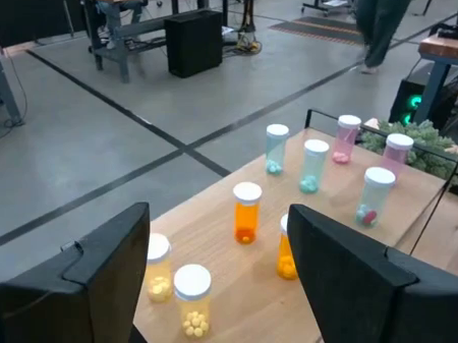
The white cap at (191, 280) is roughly 2.5 cm across.
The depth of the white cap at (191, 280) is 22.8 cm.
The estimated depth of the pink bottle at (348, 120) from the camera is 41.8 cm.
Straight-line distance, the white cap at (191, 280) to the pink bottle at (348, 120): 30.6 cm.
